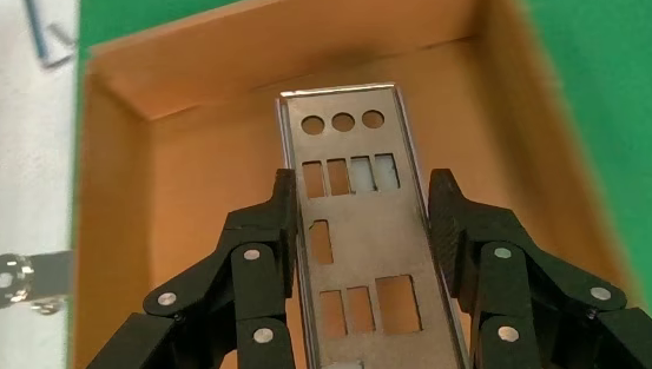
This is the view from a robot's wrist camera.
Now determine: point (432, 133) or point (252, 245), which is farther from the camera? Point (432, 133)
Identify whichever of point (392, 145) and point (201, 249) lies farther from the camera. Point (201, 249)
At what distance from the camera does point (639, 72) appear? 234 mm
